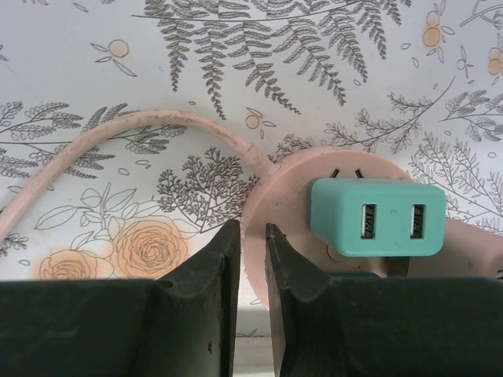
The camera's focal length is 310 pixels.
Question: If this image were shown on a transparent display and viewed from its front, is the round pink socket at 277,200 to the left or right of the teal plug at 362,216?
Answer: Left.

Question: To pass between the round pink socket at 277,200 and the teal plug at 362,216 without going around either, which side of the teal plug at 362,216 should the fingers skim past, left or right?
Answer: Left.

